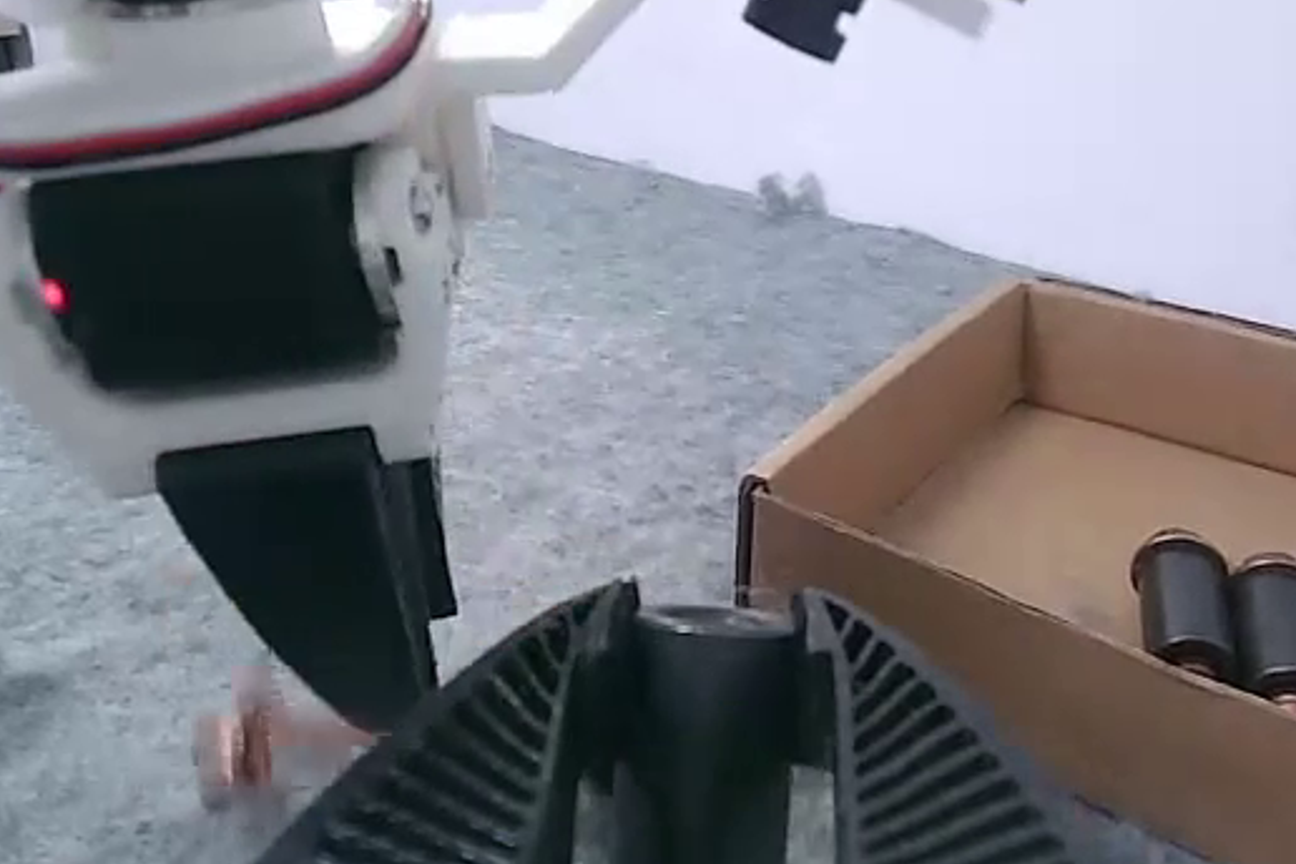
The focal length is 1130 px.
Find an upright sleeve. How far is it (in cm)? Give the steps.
Position in the image: (699, 789)
Opposite edges: (613, 789), (790, 806)
Apparent size = √((790 − 613)² + (806 − 789)²) = 178 px
Physical size ≈ 2.0 cm
Depth = focal length × physical size ÷ apparent size = 1130 × 2.0 ÷ 178 = 12.7 cm
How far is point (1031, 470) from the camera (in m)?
0.33
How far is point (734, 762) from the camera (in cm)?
12.2
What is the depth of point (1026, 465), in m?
0.33
